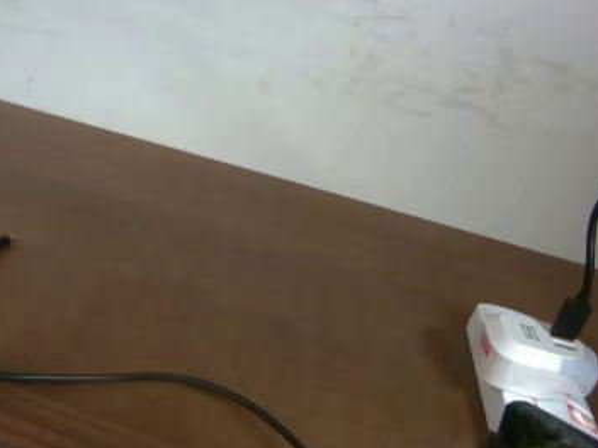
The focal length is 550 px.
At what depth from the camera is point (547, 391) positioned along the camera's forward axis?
0.363m

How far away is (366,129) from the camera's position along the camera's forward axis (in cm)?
61.0

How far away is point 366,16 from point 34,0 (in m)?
0.359

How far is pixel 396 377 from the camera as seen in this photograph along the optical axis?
38.9 centimetres

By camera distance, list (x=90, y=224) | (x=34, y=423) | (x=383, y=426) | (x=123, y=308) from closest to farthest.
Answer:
1. (x=34, y=423)
2. (x=383, y=426)
3. (x=123, y=308)
4. (x=90, y=224)

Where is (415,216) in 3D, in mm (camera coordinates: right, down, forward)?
(129, -9, 642)

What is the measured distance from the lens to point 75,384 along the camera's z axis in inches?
11.90

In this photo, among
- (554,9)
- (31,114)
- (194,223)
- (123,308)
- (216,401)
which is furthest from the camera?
(31,114)

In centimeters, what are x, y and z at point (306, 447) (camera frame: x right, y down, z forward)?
(0.3, 12.6, 31.4)

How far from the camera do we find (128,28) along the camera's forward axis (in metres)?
0.582

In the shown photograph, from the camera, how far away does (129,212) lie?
48.1 cm

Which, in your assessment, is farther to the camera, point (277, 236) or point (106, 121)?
point (106, 121)

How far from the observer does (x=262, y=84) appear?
59.6 centimetres

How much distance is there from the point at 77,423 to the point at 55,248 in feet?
0.548

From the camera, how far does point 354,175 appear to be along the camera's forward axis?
63.4 cm

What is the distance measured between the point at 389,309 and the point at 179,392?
0.667 feet

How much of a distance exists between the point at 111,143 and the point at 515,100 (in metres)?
0.428

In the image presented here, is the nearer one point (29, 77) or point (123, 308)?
point (123, 308)

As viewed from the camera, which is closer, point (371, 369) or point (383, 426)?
point (383, 426)

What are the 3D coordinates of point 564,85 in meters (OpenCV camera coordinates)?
(0.259, -0.136, 0.572)

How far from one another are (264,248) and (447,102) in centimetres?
25.5

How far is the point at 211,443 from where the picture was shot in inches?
11.67

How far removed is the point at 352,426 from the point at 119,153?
38.7 centimetres
